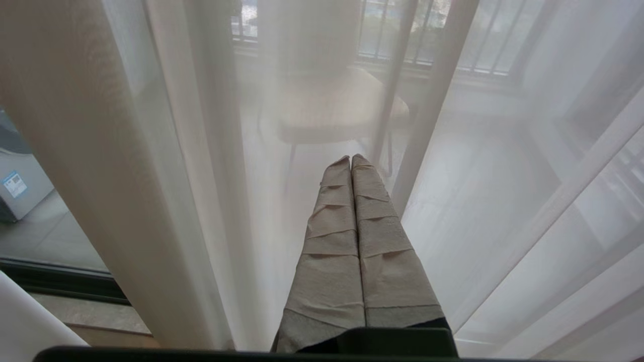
By how much does the camera's distance to the point at (x=74, y=233) exceed its distance to the point at (x=78, y=120)? Tell me briefly. 89.9 cm.
How far is the point at (x=61, y=83) from me, looking through this camera? Answer in a sentence. That's 34.5 cm.
camera to the point at (x=98, y=28) distance pls
Tell me briefly. 32.8 cm or so.
camera to the point at (x=125, y=220) distance pls
Tell me briefly. Around 48.4 cm.
what's the real distance the point at (x=95, y=104) to the point at (x=125, y=220)
Tell me briefly. Best guess: 19.0 cm.
